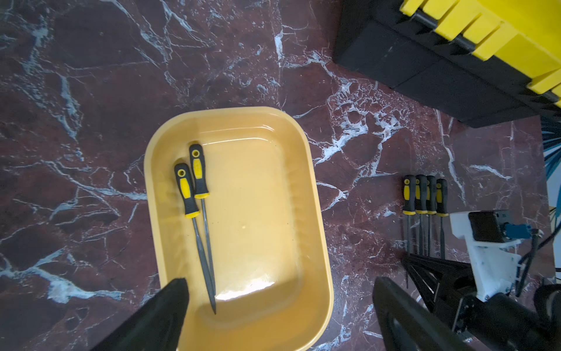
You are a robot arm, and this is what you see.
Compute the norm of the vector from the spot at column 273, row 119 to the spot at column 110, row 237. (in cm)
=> It's about 22.0cm.
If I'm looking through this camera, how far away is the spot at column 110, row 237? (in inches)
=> Around 8.6in.
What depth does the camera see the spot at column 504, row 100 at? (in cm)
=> 29.3cm, roughly.
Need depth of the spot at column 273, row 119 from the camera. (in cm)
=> Roughly 22.2cm.
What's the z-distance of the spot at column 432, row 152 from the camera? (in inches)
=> 14.3in from the camera.
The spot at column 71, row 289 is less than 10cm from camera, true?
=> no
